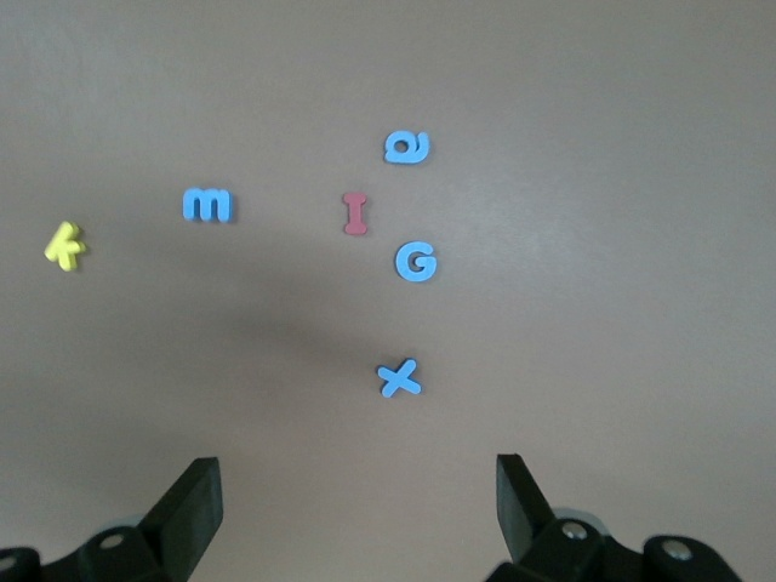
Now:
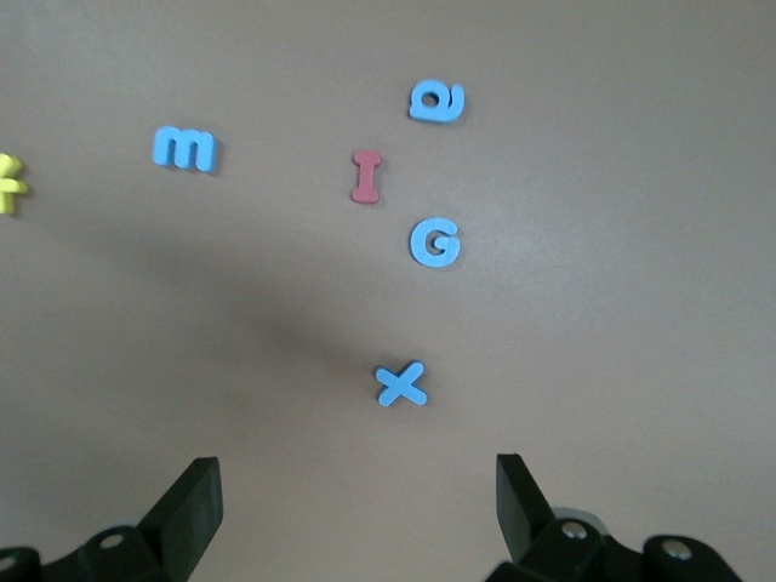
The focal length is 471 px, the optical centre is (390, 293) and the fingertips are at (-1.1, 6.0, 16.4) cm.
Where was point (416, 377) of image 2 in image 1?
[411, 371]
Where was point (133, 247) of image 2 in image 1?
[173, 285]
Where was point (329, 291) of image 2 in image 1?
[333, 308]
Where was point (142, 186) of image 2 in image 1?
[175, 237]
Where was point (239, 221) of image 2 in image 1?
[256, 257]
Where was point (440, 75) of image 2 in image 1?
[408, 126]
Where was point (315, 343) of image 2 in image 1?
[326, 351]
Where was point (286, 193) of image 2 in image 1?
[292, 232]
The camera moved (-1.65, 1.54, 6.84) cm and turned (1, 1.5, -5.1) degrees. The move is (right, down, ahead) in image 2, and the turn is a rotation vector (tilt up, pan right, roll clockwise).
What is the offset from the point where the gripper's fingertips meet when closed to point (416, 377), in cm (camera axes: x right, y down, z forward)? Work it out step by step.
Match in image 1: (411, 371)
Lens distortion: small
With the camera's turn undone = (411, 371) rotated by (-1, -1.5, 5.1) degrees = (391, 380)
Shift in x = 391 − 416 = -25 px
Pixels from centre = 391 − 390 = 1 px
Depth = (focal length × move right − pixels from centre × move ahead) ÷ shift = (471 × (-1.65) − 1 × 6.84) ÷ (-25) = (-777.15 − 6.84) ÷ (-25) = -783.99 ÷ (-25) = 31.4 cm
Right of the camera = (x − centre x) × depth ÷ focal length = (416 − 390) × 31.4 ÷ 471 = 1.7 cm
Down from the camera = (y − centre y) × depth ÷ focal length = (377 − 293) × 31.4 ÷ 471 = 5.6 cm
From the fingertips = (right, down, depth) − fingertips = (1.7, 5.6, 31.4) − (-1.1, 6.0, 16.4) = (2.8, -0.4, 15.0) cm
Between the fingers? no
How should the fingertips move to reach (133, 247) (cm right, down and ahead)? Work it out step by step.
Match in image 1: (173, 285)
Lens distortion: small
With the camera's turn undone = (173, 285) rotated by (-1, -1.5, 5.1) degrees = (159, 273)
Shift in x = 159 − 133 = 26 px
Pixels from centre = 159 − 390 = -231 px
Depth = (focal length × move right − pixels from centre × move ahead) ÷ shift = (471 × (-1.65) − (-231) × 6.84) ÷ 26 = (-777.15 − (-1580.04)) ÷ 26 = 802.89 ÷ 26 = 30.9 cm
Right of the camera = (x − centre x) × depth ÷ focal length = (133 − 390) × 30.9 ÷ 471 = -16.9 cm
Down from the camera = (y − centre y) × depth ÷ focal length = (247 − 293) × 30.9 ÷ 471 = -3.0 cm
From the fingertips = (right, down, depth) − fingertips = (-16.9, -3.0, 30.9) − (-1.1, 6.0, 16.4) = (-15.8, -9.0, 14.5) cm
Between the fingers? no
